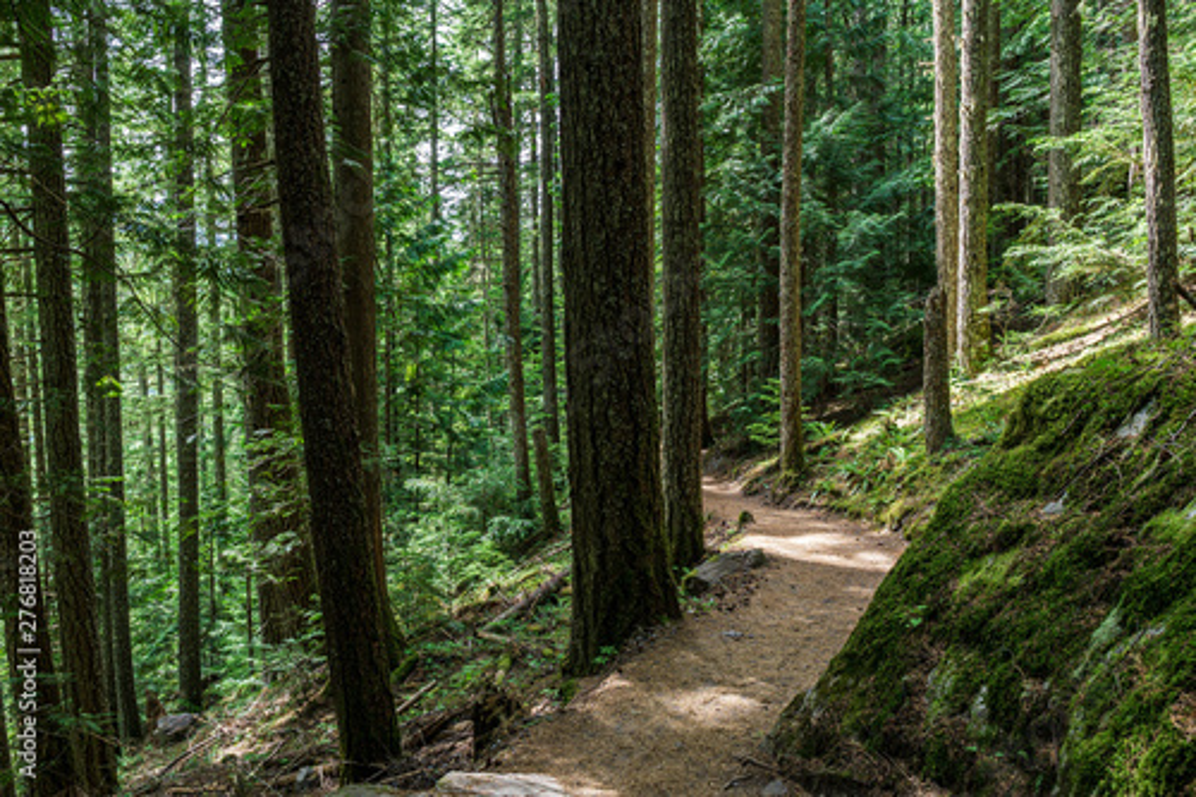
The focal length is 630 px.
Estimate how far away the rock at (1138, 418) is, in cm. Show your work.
Edge pixels: (1155, 403), (1119, 438)
True span: about 24.4 cm
Span in pixels = sqrt((1155 - 1119)^2 + (438 - 403)^2) = 50 px
Distance = focal length * true span / span in pixels = 630 * 24.4 / 50 = 307.4 cm
